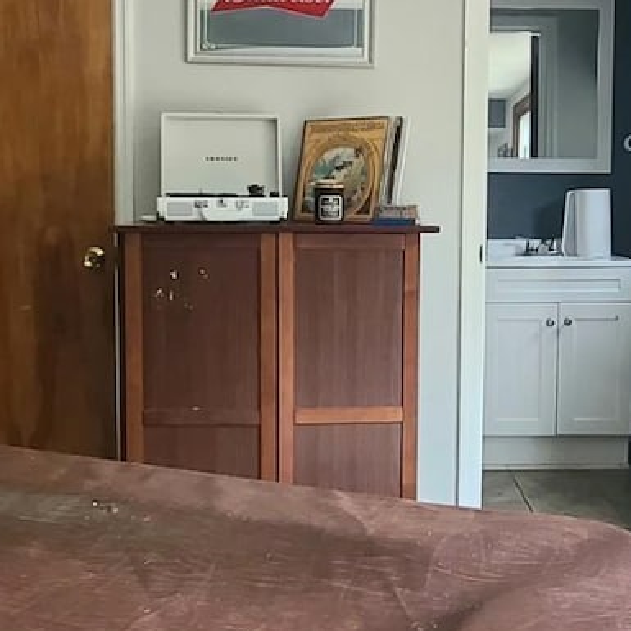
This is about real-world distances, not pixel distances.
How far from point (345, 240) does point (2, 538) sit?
4.90 ft

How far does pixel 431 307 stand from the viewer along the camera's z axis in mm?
2927

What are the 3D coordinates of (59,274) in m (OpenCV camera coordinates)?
(-0.79, -0.13, 2.94)

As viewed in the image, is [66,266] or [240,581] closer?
[240,581]

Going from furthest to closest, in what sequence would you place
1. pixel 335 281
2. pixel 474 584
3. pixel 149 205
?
pixel 149 205, pixel 335 281, pixel 474 584

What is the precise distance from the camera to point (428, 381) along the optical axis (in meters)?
2.96

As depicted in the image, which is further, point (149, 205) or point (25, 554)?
point (149, 205)

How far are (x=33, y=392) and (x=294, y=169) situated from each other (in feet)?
3.53

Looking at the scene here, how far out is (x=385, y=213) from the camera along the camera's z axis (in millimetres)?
2658

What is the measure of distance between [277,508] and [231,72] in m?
2.03

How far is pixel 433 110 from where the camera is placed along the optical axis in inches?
112

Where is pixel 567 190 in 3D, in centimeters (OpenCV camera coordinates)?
(112, -55, 405)

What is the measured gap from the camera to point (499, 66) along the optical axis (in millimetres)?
4001

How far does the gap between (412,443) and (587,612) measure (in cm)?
170

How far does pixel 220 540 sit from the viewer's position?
1031 mm

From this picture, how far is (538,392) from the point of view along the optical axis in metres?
3.65

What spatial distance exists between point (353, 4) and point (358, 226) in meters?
0.83

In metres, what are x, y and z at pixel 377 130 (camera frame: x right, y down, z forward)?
(0.18, -0.55, 2.71)

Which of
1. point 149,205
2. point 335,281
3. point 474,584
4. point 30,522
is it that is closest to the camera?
point 474,584

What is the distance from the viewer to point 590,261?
3.59 meters

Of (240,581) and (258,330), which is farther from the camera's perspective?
(258,330)

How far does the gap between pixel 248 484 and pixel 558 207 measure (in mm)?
3192

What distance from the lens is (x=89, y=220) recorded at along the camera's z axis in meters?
2.91
